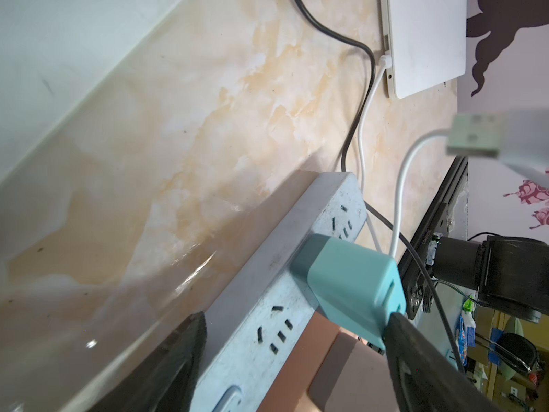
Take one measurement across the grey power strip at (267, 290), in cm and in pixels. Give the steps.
Actual size ≈ 4.9 cm
Edge pixels: (238, 273), (311, 316)
Size in the image = √((311 − 238)² + (316 − 273)²) = 85 px
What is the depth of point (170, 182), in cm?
10.1
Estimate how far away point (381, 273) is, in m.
0.099
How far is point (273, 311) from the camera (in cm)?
11.4
